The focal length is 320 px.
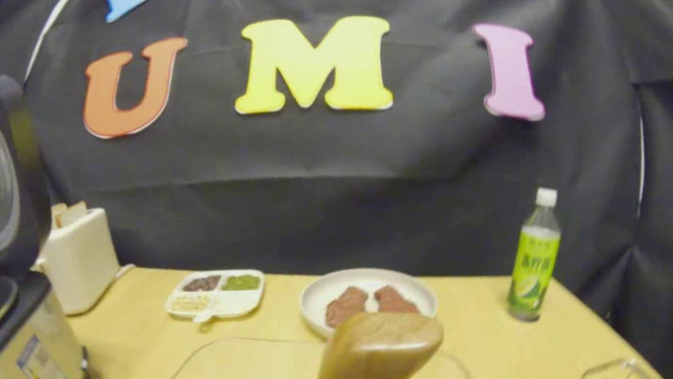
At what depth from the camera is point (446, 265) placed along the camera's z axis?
0.699 m

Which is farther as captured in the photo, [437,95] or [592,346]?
[437,95]

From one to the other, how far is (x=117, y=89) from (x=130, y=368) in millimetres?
732

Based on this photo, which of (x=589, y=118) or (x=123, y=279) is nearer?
(x=123, y=279)

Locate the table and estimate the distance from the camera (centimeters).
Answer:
[578, 331], 33.6 centimeters

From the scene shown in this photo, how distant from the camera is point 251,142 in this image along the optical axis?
0.675 metres

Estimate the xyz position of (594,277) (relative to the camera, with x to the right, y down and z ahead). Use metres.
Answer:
(0.745, 0.230, 0.654)

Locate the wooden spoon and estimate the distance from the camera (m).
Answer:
(373, 368), 0.073 m

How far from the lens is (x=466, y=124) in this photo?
25.95 inches

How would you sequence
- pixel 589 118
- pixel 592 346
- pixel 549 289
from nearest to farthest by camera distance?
pixel 592 346 → pixel 549 289 → pixel 589 118

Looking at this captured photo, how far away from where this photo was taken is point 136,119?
647mm

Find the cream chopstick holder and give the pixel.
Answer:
(80, 252)

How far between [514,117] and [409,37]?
1.051 ft

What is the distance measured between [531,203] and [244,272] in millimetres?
670

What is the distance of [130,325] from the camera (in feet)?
1.194

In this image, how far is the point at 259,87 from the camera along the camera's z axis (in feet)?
2.204

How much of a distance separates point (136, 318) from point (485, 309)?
561 millimetres

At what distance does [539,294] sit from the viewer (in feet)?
1.224

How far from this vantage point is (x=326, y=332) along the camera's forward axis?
35.8 cm

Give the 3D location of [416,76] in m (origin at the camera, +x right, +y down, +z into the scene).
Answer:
(0.175, -0.299, 0.665)
